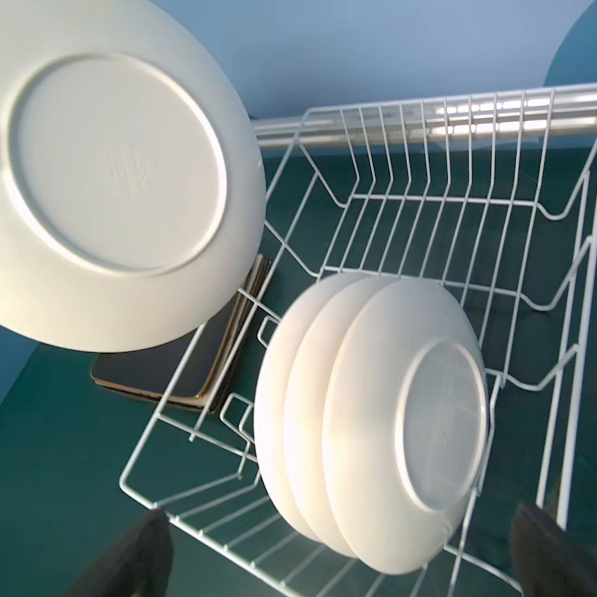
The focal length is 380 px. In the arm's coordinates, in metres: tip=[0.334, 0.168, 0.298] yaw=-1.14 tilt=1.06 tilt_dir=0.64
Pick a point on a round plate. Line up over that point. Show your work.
Round plate: at (406, 396)
Where the gripper would land: (448, 557)
Error right in the image ≈ 0.001 m
Error up in the image ≈ 0.082 m
Image right, in the arm's axes = (cos(yaw), sin(yaw)) = (cos(-1.14), sin(-1.14)) = (0.418, -0.909)
Image up, in the arm's axes = (-sin(yaw), cos(yaw)) = (0.909, 0.418)
Move = error right × image right + error up × image up = 0.001 × (0.418, -0.909) + 0.082 × (0.909, 0.418) = (0.075, 0.033) m
Target = tip + move = (0.334, 0.168) + (0.075, 0.033) = (0.409, 0.201) m
Distance to move = √(0.075² + 0.033²) = 0.082 m
Lined up before moving (within 0.02 m)? 0.082 ≥ 0.02, so no
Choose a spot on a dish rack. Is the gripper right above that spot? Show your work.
Dish rack: at (444, 197)
Where the gripper would land: (448, 557)
Error right in the image ≈ 0.052 m
Error up in the image ≈ 0.359 m
Image right, in the arm's axes = (cos(yaw), sin(yaw)) = (cos(-1.14), sin(-1.14)) = (0.418, -0.909)
Image up, in the arm's axes = (-sin(yaw), cos(yaw)) = (0.909, 0.418)
Move = error right × image right + error up × image up = 0.052 × (0.418, -0.909) + 0.359 × (0.909, 0.418) = (0.348, 0.103) m
Target = tip + move = (0.334, 0.168) + (0.348, 0.103) = (0.682, 0.271) m
Distance to move = √(0.348² + 0.103²) = 0.363 m
Lined up (within 0.02 m)? 0.363 ≥ 0.02, so no
